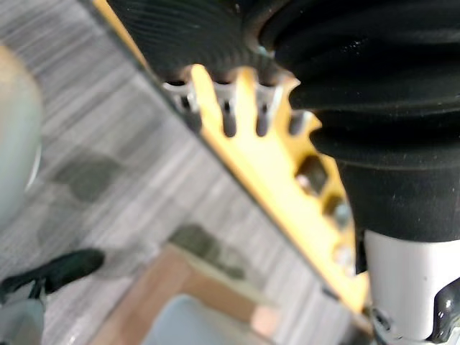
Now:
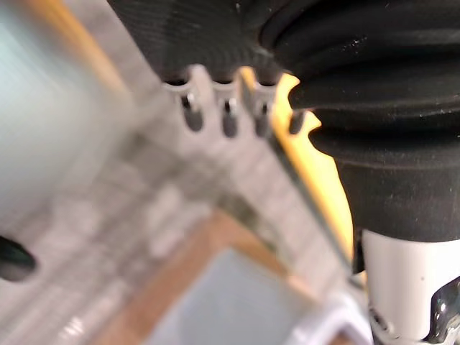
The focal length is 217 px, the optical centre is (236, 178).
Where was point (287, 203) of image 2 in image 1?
[251, 225]
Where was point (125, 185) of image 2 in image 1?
[50, 236]
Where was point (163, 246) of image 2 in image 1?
[108, 299]
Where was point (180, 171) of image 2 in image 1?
[121, 210]
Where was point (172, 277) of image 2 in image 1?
[119, 336]
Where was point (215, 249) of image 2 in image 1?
[166, 296]
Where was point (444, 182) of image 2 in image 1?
on the gripper
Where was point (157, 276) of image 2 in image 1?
[102, 336]
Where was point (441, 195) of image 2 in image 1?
on the gripper
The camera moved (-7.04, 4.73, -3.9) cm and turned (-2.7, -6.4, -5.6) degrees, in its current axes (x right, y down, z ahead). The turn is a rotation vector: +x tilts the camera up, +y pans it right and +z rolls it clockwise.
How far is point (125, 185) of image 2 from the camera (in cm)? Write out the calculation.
Same point in image 1: (50, 236)
Lens distortion: small
With the camera's turn undone = (50, 236) rotated by (2.7, 6.4, 5.6) degrees = (86, 205)
Shift in x = 86 − 125 = -39 px
Pixels from centre = 86 − 236 = -150 px
Depth = (focal length × move right − pixels from centre × move ahead) ÷ shift = (217 × (-7.04) − (-150) × (-3.9)) ÷ (-39) = (-1527.68 − 585) ÷ (-39) = -2112.68 ÷ (-39) = 54.2 cm
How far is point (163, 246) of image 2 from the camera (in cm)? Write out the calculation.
Same point in image 1: (108, 299)
Lens distortion: small
With the camera's turn undone = (108, 299) rotated by (2.7, 6.4, 5.6) degrees = (132, 269)
Shift in x = 132 − 163 = -31 px
Pixels from centre = 132 − 236 = -104 px
Depth = (focal length × move right − pixels from centre × move ahead) ÷ shift = (217 × (-7.04) − (-104) × (-3.9)) ÷ (-31) = (-1527.68 − 405.6) ÷ (-31) = -1933.28 ÷ (-31) = 62.4 cm
